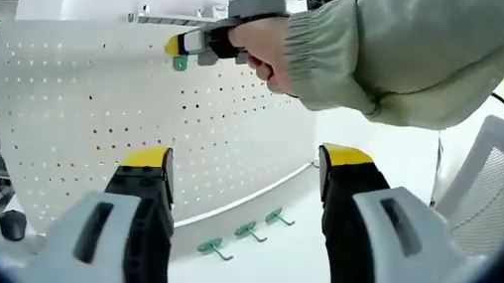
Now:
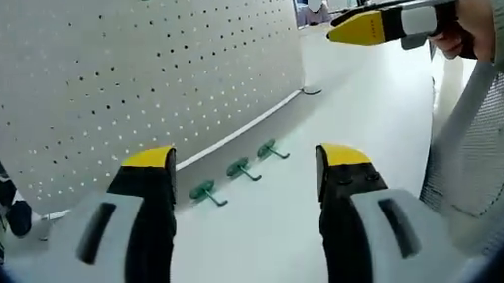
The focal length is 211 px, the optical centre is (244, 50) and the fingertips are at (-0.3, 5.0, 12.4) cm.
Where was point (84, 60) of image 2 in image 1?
[98, 100]
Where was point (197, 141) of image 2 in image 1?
[199, 194]
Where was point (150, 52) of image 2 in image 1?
[163, 105]
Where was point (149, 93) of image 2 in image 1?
[156, 143]
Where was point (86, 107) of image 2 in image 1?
[94, 144]
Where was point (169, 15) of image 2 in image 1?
[186, 73]
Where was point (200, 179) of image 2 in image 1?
[208, 236]
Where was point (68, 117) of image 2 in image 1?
[77, 149]
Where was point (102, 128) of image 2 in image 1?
[105, 164]
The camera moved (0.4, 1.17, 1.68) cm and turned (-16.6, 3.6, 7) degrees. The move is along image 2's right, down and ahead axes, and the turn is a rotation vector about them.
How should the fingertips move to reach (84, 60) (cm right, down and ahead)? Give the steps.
In image 1: (98, 100)
Lens distortion: too large to triangulate
Depth by eye ~ 23.2 cm
Right of the camera ~ -22.3 cm
Down from the camera ~ 1.4 cm
Offset = (right, down, depth) - fingertips = (-22.3, 1.4, 23.2) - (-0.3, 5.0, 12.4) = (-22.0, -3.6, 10.8) cm
Between the fingers? no
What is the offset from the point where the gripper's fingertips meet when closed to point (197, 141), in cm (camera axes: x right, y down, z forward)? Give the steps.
In image 1: (199, 194)
Lens distortion: too large to triangulate
Depth by eye ~ 35.1 cm
Right of the camera ~ -8.4 cm
Down from the camera ~ 16.6 cm
Offset = (right, down, depth) - fingertips = (-8.4, 16.6, 35.1) - (-0.3, 5.0, 12.4) = (-8.1, 11.6, 22.7) cm
Between the fingers? no
